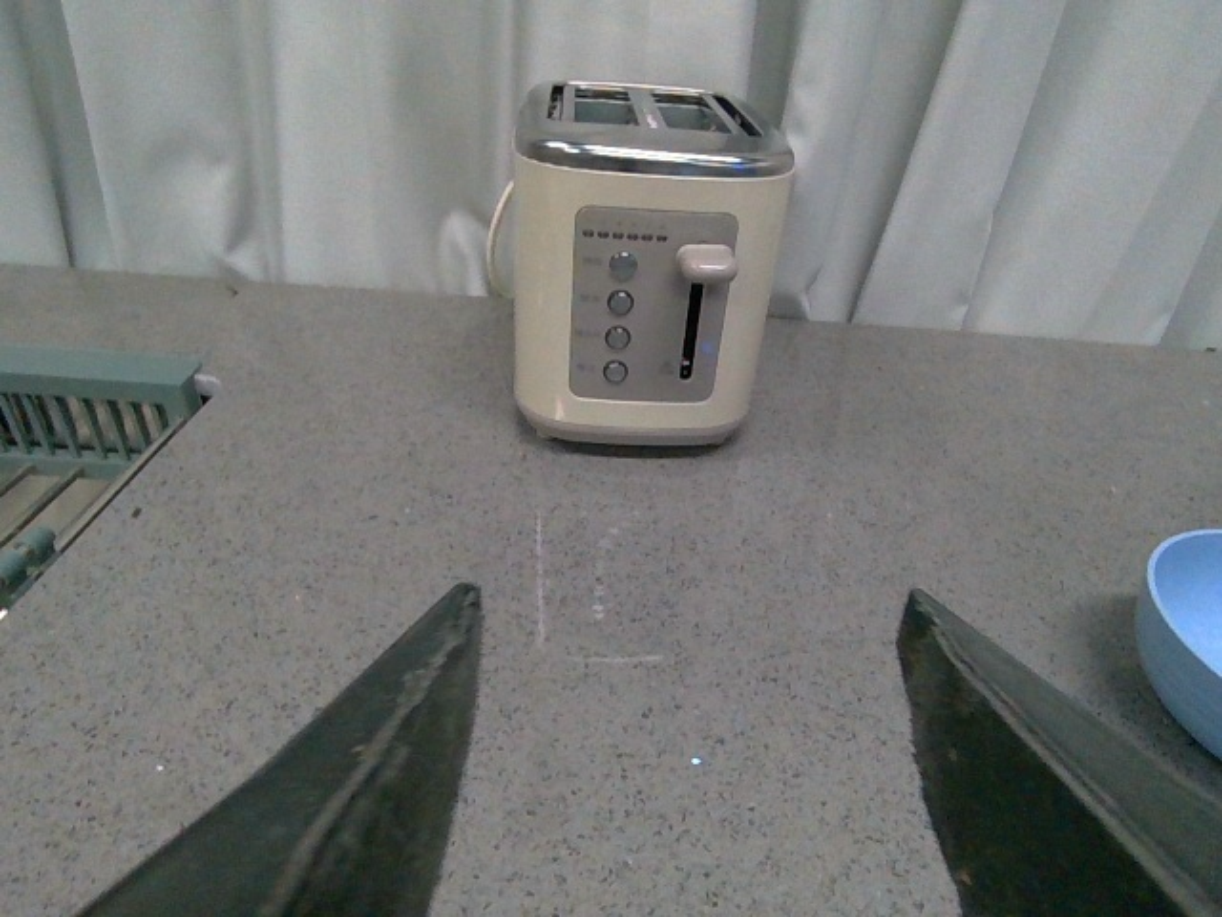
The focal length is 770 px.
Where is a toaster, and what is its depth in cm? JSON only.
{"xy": [652, 190], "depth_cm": 38.9}
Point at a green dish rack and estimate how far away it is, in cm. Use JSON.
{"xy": [86, 415], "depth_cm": 55.5}
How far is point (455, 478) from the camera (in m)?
0.457
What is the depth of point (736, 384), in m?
0.461
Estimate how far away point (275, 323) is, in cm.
63.4
